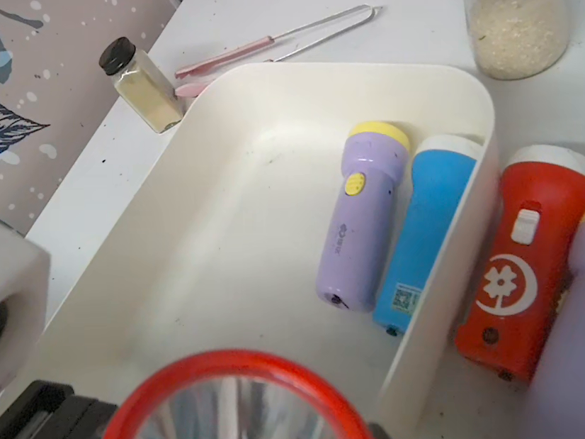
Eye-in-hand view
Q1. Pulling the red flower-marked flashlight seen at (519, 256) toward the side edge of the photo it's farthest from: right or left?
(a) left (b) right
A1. a

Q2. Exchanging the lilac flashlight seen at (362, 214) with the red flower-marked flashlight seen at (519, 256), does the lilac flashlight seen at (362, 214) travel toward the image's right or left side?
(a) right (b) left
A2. a

